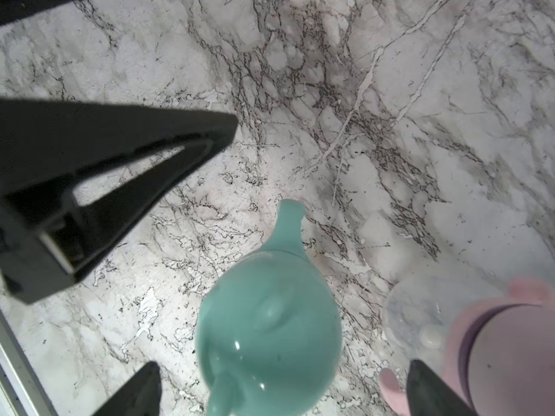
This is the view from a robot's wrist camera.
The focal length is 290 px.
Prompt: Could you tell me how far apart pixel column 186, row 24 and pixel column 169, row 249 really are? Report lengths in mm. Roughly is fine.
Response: 227

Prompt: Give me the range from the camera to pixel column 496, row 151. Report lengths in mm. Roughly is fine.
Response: 299

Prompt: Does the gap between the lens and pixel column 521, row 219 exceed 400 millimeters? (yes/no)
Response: no

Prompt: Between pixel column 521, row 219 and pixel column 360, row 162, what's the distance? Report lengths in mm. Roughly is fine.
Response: 174

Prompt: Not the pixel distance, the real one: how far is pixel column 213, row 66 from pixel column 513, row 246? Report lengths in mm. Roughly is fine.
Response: 358

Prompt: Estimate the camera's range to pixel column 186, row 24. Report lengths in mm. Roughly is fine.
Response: 321

